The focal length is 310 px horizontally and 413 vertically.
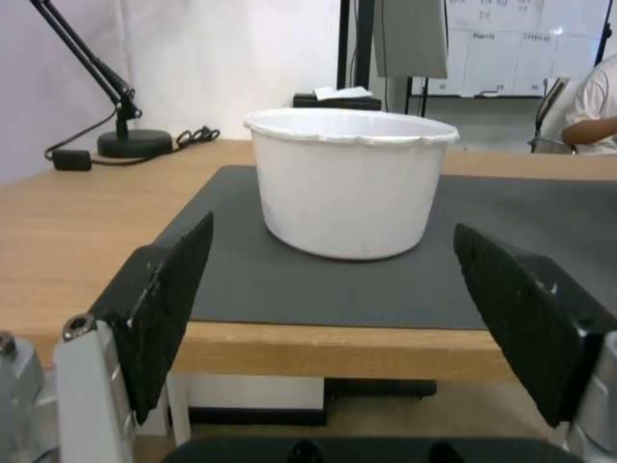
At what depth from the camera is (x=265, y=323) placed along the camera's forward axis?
0.247m

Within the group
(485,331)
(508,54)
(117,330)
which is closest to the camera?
(117,330)

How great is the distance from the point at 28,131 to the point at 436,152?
3.241 feet

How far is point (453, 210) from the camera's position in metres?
0.458

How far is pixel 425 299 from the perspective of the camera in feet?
0.903

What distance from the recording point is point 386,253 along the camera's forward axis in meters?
0.322

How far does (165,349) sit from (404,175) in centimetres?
24.1

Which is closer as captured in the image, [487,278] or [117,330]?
[117,330]

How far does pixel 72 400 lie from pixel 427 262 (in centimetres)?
31.8

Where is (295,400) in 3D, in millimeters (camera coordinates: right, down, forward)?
(-46, 458, 1115)

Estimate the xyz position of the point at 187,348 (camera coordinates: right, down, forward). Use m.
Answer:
(-0.094, 0.068, 0.238)

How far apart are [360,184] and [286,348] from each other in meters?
0.122

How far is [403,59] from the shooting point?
1.867 m

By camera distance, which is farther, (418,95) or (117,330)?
(418,95)

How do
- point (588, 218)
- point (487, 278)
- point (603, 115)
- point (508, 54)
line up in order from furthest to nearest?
point (508, 54)
point (603, 115)
point (588, 218)
point (487, 278)

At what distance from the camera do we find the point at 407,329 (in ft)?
0.814

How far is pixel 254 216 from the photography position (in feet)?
1.332

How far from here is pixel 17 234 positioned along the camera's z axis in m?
0.344

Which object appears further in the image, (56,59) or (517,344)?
(56,59)

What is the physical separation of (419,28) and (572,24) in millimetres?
1955

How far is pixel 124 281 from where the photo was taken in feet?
0.285

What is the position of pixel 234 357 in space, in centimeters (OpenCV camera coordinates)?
(-5.8, 7.4, 24.2)

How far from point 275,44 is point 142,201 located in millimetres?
502
